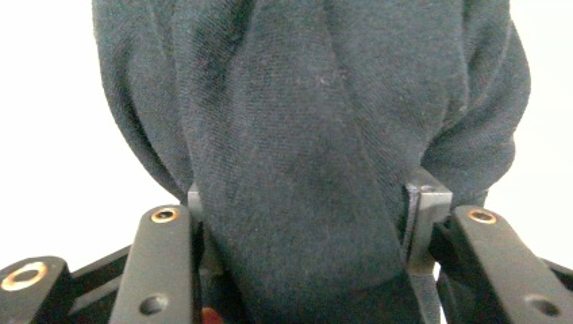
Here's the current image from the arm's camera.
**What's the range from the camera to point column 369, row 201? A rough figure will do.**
Roughly 0.07 meters.

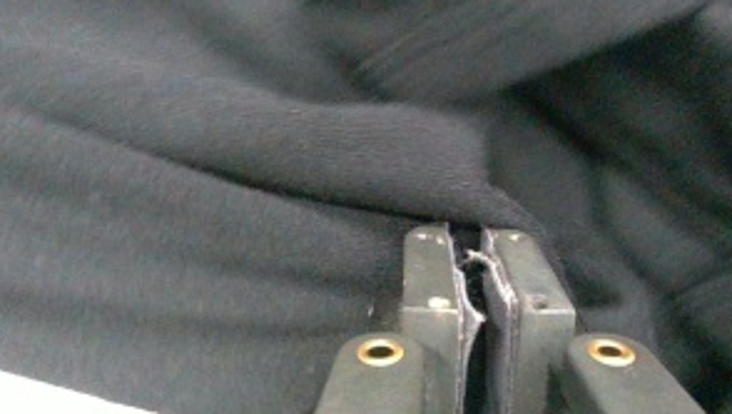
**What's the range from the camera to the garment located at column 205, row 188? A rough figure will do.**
Roughly 0.10 meters.

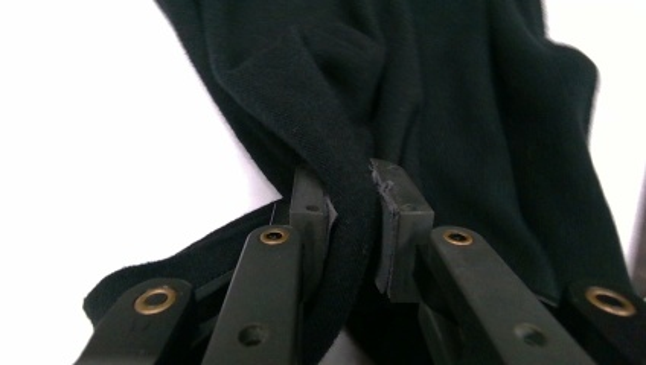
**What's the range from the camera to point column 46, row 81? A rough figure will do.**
Roughly 0.14 meters.

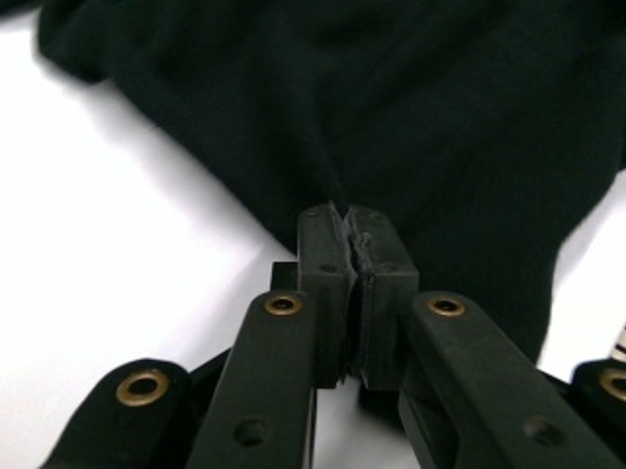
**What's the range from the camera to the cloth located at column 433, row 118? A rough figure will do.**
Roughly 0.12 meters.

